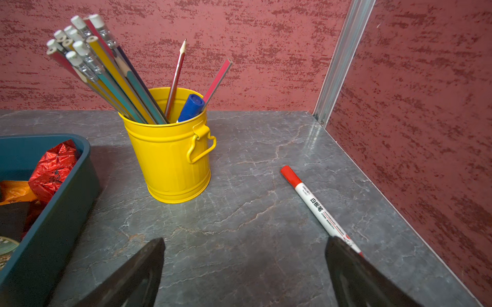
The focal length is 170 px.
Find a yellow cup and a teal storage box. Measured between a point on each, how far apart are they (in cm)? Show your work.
Yellow cup: at (171, 148), depth: about 18.2 cm
Teal storage box: at (50, 246), depth: about 15.0 cm
Offset in the image plane: about 12.2 cm
Depth offset = 18.2 - 15.0 = 3.2 cm
Distance = sqrt(offset in the image plane^2 + depth offset^2) = sqrt(12.2^2 + 3.2^2) = 12.6 cm
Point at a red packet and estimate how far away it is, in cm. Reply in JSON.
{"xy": [57, 162], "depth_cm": 19.2}
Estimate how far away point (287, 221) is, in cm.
22.7
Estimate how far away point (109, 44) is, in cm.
12.7
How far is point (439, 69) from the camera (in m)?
0.253
